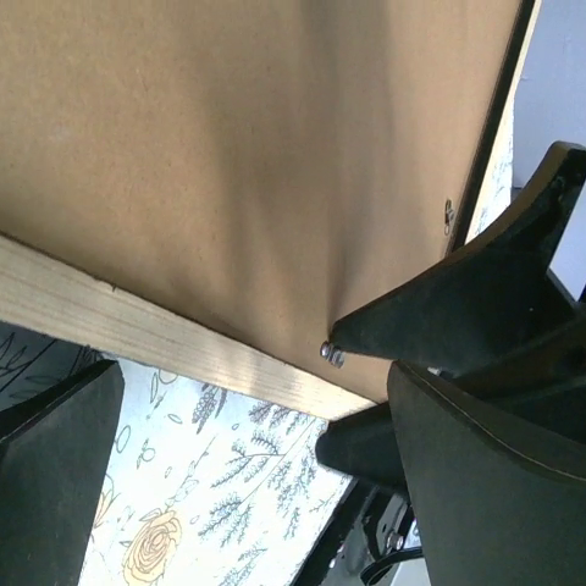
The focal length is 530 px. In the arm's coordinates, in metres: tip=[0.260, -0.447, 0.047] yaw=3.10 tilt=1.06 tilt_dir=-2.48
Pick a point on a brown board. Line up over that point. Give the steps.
Brown board: at (216, 147)
Where the gripper would land: (211, 351)
Offset right in the image ≈ 0.013 m
Offset up in the image ≈ 0.060 m
Image right, in the arm's axes = (cos(yaw), sin(yaw)) = (cos(3.10), sin(3.10)) = (-0.999, 0.042)
Image up, in the arm's axes = (-sin(yaw), cos(yaw)) = (-0.042, -0.999)
Move = offset right × image right + offset up × image up = 0.013 × (-0.999, 0.042) + 0.060 × (-0.042, -0.999) = (-0.016, -0.059) m
Target = tip + move = (0.260, -0.447) + (-0.016, -0.059) = (0.244, -0.506) m
Distance to move = √((-0.016)² + (-0.059)²) = 0.061 m
Lined up before moving (within 0.02 m)? 0.061 ≥ 0.02, so no
